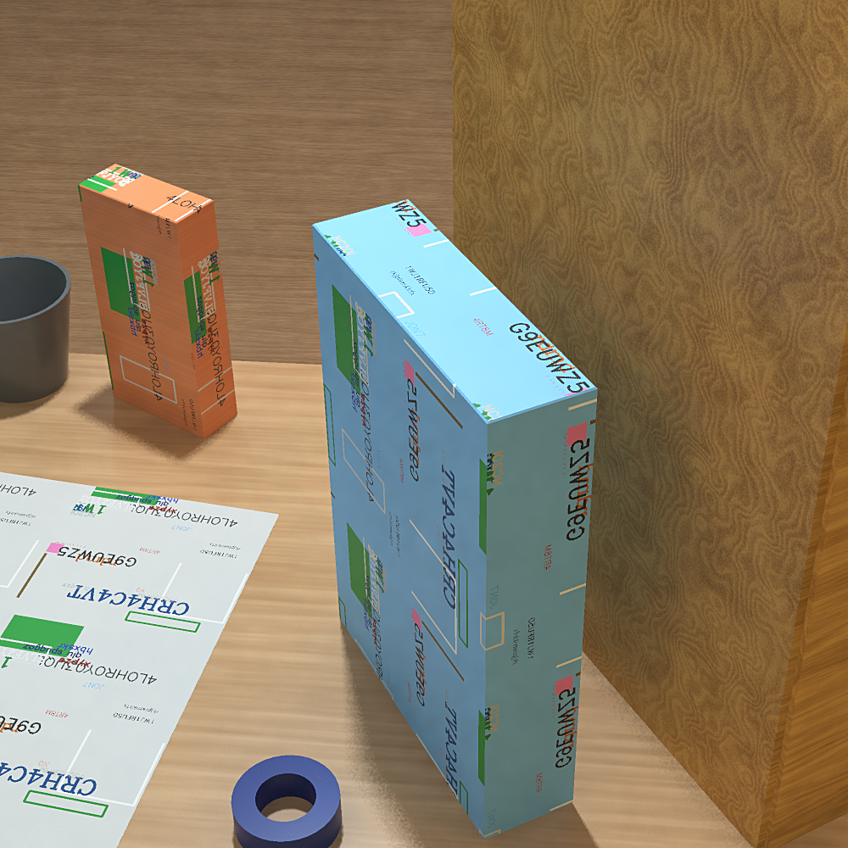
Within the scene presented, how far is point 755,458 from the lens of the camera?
71.2 cm

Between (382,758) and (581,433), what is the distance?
0.273 m

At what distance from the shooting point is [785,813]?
0.811m

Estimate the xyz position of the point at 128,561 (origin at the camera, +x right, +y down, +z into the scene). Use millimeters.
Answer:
(-187, 87, 1010)

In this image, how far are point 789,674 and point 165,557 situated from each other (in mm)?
429

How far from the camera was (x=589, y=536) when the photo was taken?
886 millimetres

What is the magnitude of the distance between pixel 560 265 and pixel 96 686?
36.5 cm

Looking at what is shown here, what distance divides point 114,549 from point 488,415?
424 millimetres

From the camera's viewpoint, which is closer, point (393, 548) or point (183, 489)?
point (393, 548)

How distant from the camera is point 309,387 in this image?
3.792 feet

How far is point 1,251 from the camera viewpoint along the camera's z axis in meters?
2.594

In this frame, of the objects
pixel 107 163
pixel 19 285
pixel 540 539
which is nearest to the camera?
pixel 540 539

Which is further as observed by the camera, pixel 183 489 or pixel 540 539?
pixel 183 489

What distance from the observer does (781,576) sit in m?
0.723

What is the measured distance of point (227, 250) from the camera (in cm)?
258.3

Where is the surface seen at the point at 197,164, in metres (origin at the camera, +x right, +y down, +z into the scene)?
(-0.401, -0.458, 2.816)

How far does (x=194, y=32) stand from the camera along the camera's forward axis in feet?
10.724
